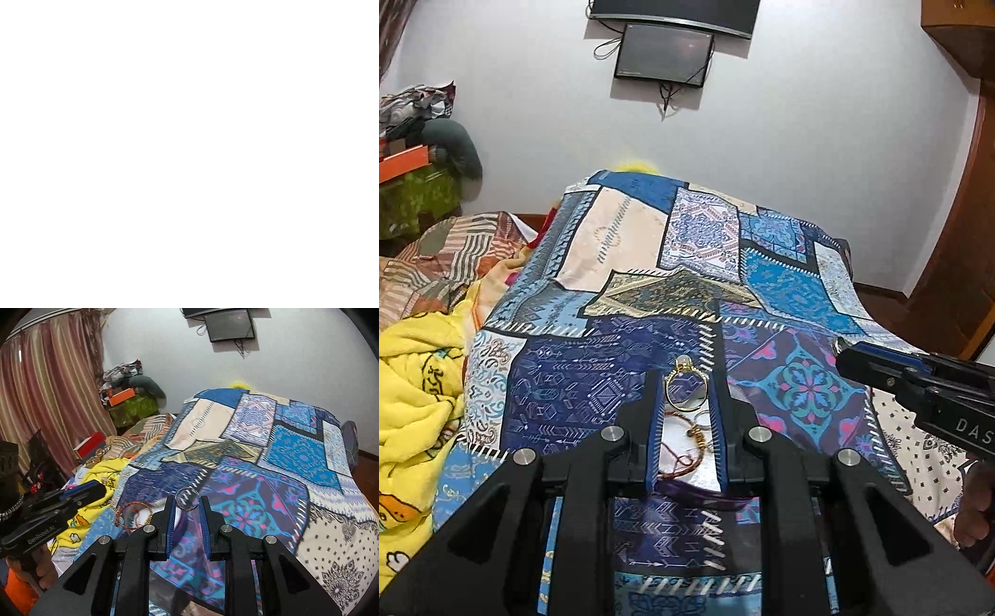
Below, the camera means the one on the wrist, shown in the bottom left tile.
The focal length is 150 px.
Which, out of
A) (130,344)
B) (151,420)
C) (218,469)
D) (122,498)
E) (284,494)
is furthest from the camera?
(130,344)

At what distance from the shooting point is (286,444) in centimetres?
40.4

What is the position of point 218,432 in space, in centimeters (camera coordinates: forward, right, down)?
(51.3, 12.1, -11.7)

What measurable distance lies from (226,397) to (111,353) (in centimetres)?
196.1

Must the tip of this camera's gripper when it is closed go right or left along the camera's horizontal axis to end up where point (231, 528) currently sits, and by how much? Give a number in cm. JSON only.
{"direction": "right", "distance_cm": 2.6}

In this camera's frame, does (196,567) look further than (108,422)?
No

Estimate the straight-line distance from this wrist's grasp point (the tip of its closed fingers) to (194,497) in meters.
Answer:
0.128

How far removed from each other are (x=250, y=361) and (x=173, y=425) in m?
1.014

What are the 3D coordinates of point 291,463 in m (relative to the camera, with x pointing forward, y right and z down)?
(0.321, 0.291, -0.003)

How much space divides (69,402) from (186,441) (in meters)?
1.703

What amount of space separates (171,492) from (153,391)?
1525mm

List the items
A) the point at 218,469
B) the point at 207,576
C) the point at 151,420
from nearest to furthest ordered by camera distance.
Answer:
the point at 207,576 < the point at 218,469 < the point at 151,420

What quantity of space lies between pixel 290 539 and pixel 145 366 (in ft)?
6.228

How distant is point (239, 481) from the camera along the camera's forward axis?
252mm

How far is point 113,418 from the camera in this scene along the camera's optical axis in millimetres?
1582

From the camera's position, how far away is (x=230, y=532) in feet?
0.241

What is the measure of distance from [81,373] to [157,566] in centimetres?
203.9

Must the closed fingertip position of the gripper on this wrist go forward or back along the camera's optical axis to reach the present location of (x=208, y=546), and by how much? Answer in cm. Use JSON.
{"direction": "back", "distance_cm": 5.9}

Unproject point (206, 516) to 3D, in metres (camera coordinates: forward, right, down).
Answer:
(0.090, 0.014, 0.034)

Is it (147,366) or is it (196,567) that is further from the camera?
(147,366)

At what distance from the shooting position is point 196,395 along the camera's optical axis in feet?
2.113

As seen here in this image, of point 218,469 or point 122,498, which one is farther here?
point 122,498

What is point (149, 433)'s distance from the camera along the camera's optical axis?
965mm

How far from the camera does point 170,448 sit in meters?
0.497

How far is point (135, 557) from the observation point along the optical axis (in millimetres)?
55

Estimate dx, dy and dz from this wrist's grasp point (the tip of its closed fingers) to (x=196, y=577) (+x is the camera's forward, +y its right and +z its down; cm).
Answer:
(2.6, 1.5, 11.8)

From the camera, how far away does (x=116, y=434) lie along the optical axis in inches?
67.32
